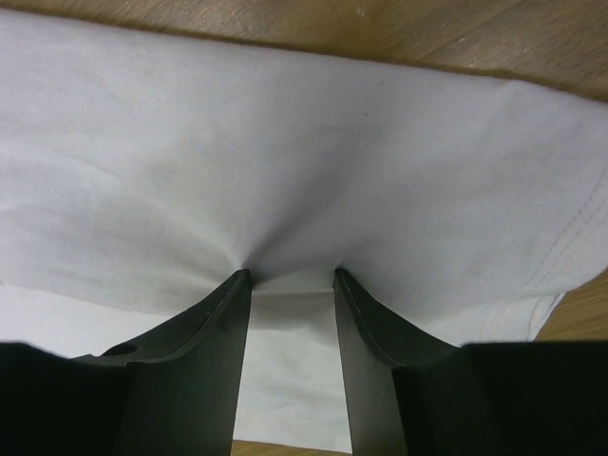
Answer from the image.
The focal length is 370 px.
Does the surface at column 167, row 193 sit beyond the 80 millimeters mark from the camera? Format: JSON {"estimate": true}
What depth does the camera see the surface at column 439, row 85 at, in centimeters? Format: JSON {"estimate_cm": 10.8}
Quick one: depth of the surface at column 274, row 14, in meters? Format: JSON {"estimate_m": 0.103}
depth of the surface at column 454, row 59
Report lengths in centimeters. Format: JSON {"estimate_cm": 10.5}
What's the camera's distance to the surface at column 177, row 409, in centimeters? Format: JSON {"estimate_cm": 6.7}
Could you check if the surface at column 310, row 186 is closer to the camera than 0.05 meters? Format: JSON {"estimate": false}
